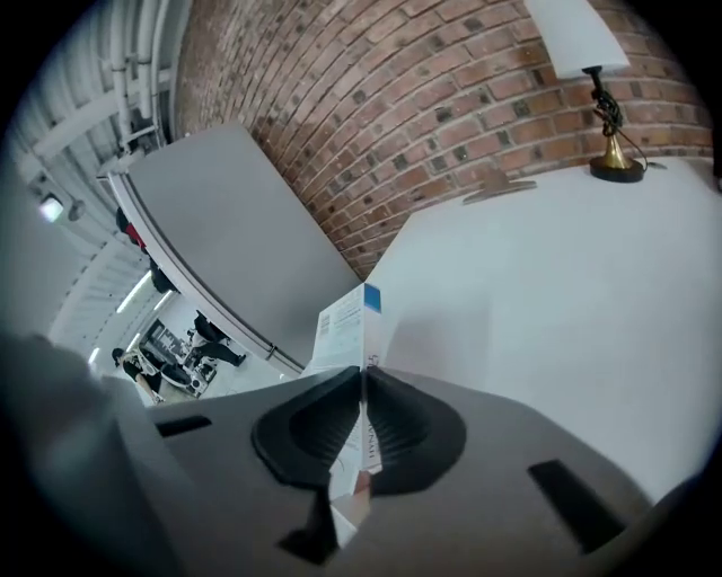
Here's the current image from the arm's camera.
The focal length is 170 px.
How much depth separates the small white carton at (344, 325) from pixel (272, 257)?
419 millimetres

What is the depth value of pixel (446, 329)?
184 millimetres

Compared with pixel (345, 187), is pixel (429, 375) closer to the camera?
yes

